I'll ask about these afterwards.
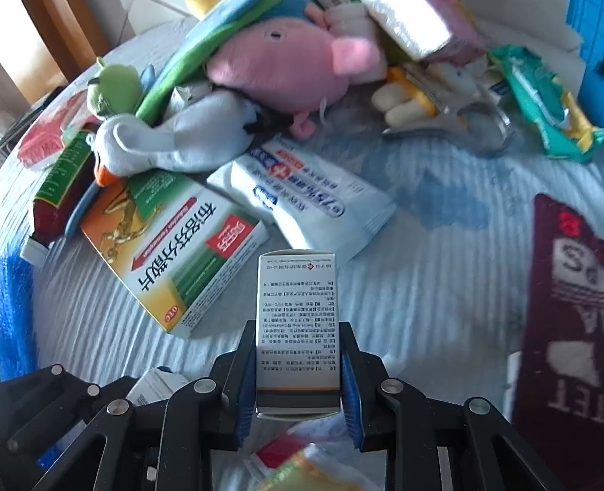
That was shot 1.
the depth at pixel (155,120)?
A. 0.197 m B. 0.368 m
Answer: A
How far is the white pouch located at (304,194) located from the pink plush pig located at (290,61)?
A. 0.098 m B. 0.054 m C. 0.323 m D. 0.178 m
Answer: A
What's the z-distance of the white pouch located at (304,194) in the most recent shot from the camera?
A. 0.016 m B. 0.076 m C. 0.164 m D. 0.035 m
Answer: C
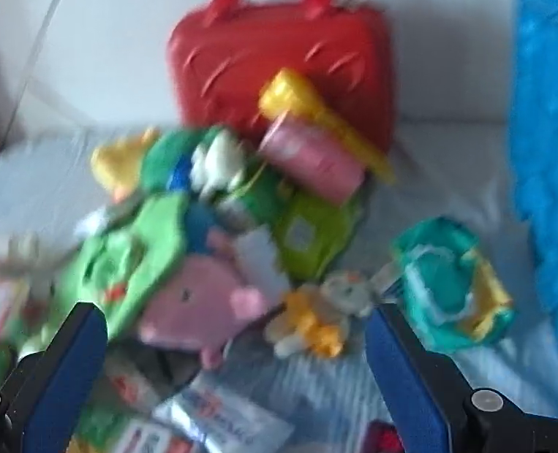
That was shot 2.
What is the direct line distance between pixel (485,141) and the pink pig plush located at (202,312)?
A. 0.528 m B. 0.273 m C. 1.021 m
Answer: A
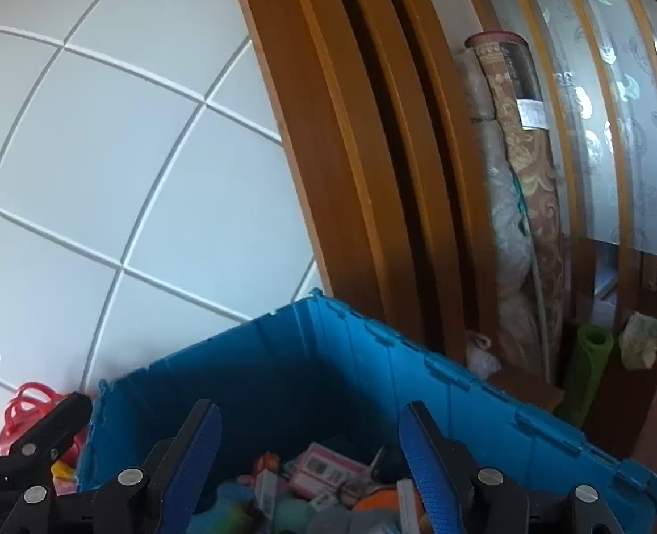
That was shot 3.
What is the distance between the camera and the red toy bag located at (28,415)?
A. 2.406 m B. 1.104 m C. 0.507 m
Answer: C
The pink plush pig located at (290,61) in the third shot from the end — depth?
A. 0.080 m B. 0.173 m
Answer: B
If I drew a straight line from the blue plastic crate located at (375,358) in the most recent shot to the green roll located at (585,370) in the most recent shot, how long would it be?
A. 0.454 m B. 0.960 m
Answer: B
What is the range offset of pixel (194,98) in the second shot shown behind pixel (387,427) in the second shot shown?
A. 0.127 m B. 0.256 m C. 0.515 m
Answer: B
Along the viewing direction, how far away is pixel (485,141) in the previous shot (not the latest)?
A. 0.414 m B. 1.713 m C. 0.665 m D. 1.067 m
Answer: C
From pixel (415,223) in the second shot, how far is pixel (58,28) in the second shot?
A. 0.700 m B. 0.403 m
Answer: A
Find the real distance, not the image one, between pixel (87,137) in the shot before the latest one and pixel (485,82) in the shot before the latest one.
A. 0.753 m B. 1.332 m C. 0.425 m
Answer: A
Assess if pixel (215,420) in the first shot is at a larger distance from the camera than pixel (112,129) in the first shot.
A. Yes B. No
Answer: B
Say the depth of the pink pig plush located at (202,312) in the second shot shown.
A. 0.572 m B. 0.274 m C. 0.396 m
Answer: C
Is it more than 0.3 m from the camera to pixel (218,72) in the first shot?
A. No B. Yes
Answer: A
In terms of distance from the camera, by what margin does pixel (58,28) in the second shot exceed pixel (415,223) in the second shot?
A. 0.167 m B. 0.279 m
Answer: A
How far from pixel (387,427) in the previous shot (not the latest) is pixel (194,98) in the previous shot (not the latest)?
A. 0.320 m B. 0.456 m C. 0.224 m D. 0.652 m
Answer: B
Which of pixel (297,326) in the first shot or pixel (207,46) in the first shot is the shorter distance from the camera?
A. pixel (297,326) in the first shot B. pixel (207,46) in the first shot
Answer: A
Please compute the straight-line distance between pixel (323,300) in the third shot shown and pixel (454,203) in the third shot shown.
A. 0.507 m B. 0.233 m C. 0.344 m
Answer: A
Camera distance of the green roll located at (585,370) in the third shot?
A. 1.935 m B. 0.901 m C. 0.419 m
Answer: B
